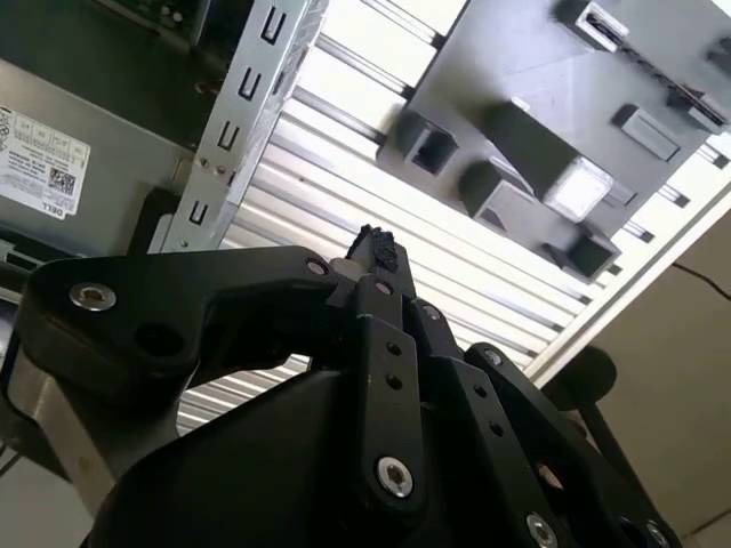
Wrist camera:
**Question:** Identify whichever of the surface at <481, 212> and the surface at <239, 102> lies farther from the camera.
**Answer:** The surface at <481, 212>

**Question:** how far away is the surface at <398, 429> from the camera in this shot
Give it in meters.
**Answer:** 0.071 meters

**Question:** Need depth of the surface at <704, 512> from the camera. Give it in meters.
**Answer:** 2.201 meters

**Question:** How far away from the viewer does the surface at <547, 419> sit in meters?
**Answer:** 0.098 meters

